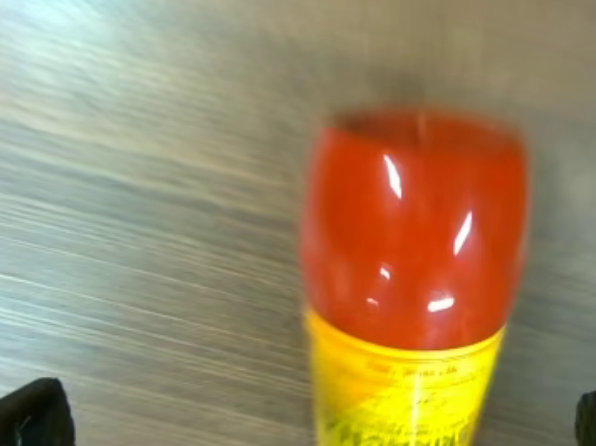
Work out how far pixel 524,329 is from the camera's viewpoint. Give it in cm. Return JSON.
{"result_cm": 19.8}
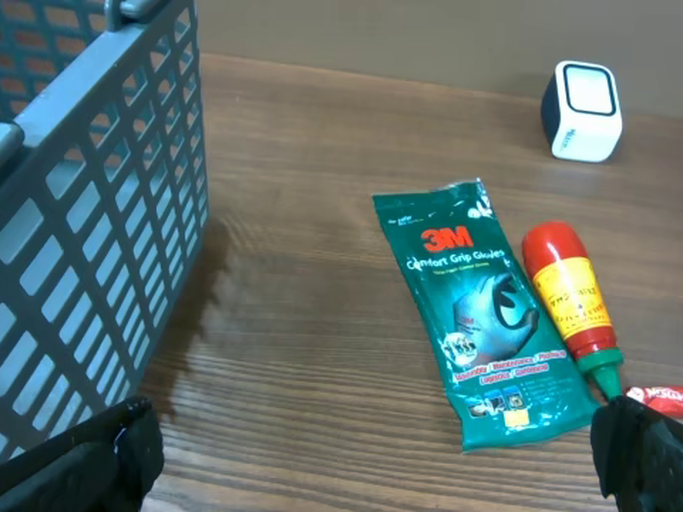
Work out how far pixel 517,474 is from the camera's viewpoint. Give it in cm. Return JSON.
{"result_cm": 36.0}
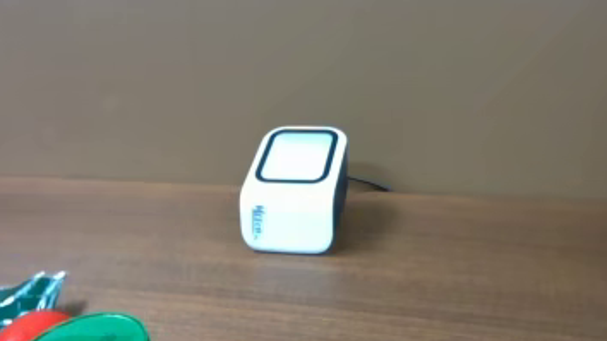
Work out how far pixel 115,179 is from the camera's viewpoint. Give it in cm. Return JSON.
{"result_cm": 74.2}
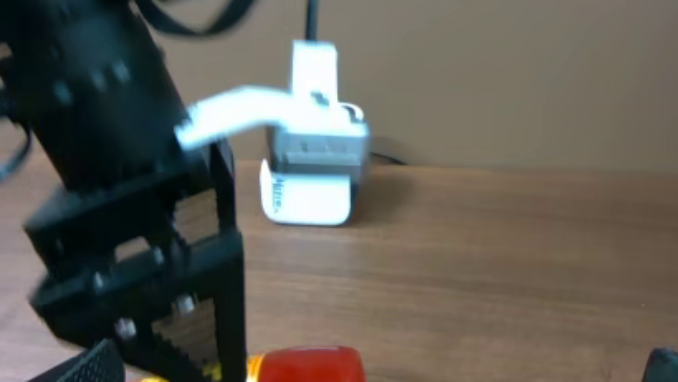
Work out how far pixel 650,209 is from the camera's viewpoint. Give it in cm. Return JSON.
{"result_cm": 50.0}
